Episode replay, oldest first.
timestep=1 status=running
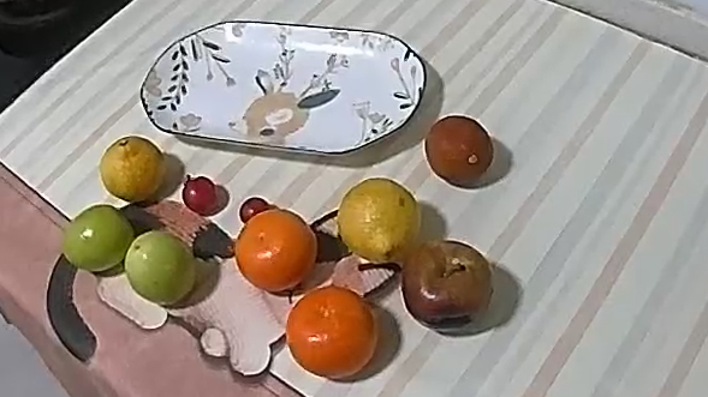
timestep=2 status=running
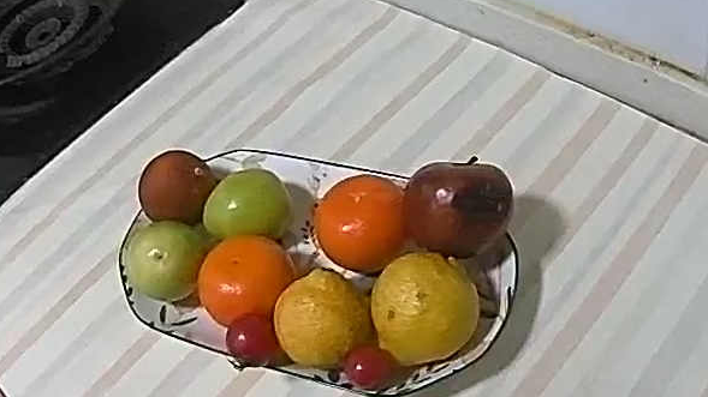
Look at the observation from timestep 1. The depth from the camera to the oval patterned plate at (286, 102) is 69 cm.
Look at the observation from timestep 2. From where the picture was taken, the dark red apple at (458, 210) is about 43 cm away.
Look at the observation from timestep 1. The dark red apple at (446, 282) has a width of 6 cm.
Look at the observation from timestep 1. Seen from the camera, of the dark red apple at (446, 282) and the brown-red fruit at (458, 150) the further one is the brown-red fruit.
